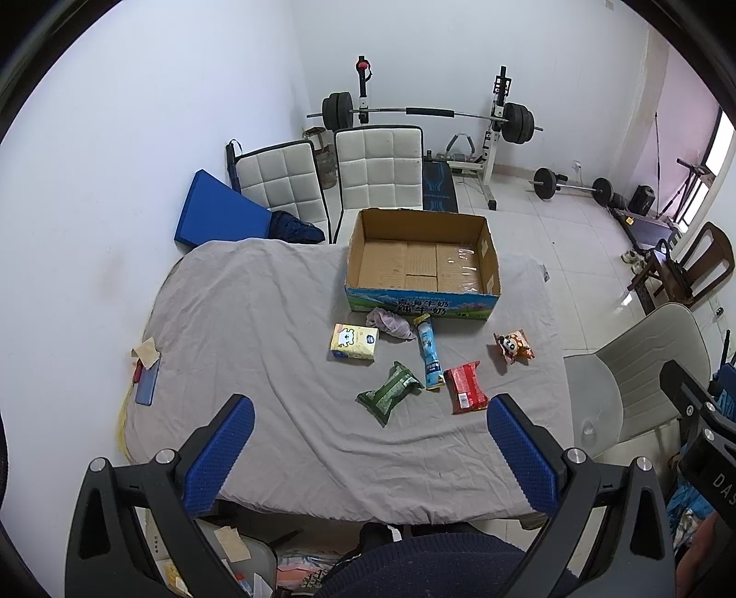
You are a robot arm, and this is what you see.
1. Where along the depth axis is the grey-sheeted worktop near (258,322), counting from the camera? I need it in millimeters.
The camera is 639 mm from the grey-sheeted worktop near (258,322).
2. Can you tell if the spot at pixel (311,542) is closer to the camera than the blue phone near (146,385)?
no
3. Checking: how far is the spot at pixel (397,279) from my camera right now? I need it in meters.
It's roughly 0.680 m from the lens.
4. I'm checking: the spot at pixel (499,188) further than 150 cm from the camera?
yes
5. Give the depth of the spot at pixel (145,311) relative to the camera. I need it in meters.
0.636 m from the camera.
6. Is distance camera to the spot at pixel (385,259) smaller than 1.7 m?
yes
